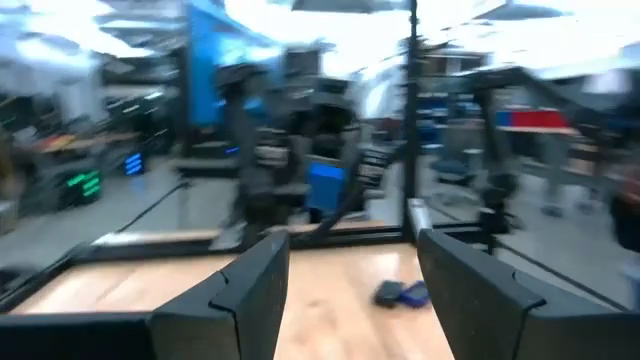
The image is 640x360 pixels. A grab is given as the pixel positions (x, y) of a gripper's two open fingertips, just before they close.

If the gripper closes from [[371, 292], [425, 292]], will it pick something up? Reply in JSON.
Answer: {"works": true}

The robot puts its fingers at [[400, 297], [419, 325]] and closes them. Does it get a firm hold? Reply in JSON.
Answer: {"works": false, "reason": "finger_hits_object"}

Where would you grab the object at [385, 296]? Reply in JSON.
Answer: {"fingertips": [[370, 297], [426, 304]]}

